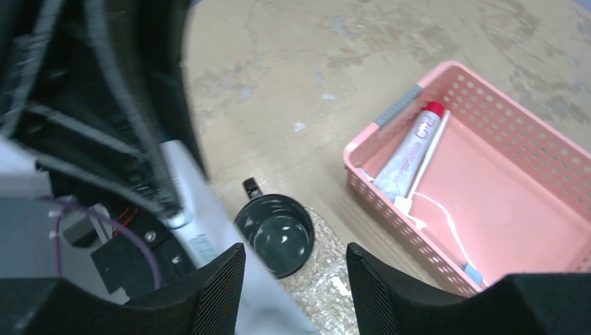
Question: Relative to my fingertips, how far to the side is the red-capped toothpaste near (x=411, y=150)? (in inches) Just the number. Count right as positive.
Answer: +6.2

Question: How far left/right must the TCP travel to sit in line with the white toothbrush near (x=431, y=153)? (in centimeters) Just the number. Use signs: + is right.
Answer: +18.6

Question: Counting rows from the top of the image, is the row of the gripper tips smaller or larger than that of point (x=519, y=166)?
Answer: Larger.

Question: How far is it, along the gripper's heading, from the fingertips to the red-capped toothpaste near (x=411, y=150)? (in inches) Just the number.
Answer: 9.5

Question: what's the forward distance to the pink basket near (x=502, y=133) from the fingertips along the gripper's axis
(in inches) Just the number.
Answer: 9.7

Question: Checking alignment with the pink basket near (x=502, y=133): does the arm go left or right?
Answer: right

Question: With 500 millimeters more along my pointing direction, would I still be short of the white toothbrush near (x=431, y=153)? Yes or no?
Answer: No.

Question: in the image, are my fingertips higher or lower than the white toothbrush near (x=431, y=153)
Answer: Lower.

